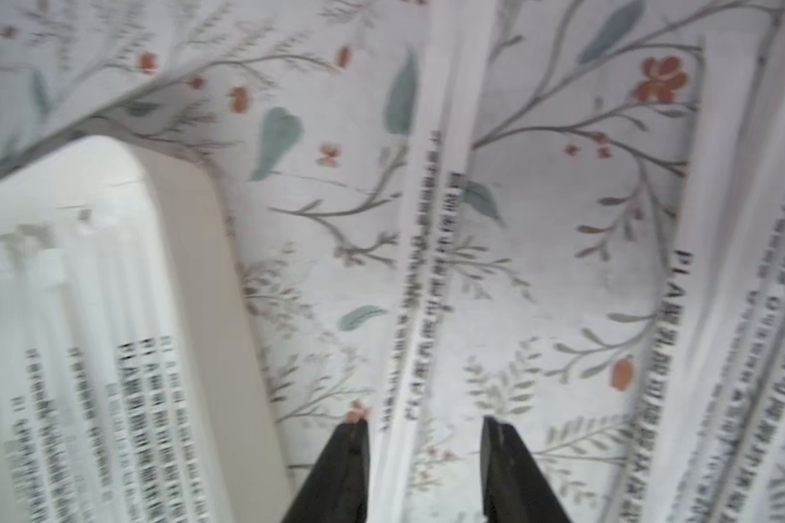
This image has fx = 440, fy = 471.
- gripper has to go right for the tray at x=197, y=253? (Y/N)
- N
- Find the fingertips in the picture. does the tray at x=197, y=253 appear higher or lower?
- The tray at x=197, y=253 is higher in the picture.
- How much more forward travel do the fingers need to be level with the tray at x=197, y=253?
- 0.082m along the approach axis.
